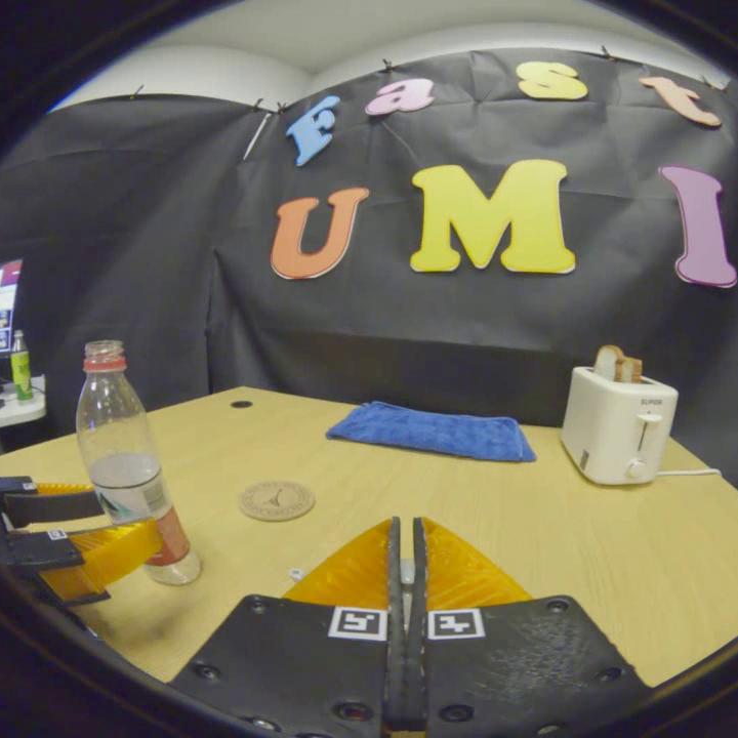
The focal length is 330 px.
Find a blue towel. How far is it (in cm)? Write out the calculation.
Pixel: (429, 431)
Opposite edges: (342, 420), (528, 442)
Apparent span = sqrt((528 - 342)**2 + (442 - 420)**2) = 187 px
Real span ~ 34.8 cm
Distance = focal length * real span / apparent span = 330 * 34.8 / 187 = 61.4 cm
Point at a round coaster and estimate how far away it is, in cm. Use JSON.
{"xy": [277, 500], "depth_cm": 33.6}
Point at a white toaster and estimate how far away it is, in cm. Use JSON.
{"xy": [618, 424], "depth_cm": 36.3}
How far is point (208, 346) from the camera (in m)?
0.99
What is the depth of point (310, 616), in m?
0.06
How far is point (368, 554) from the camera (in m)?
0.11
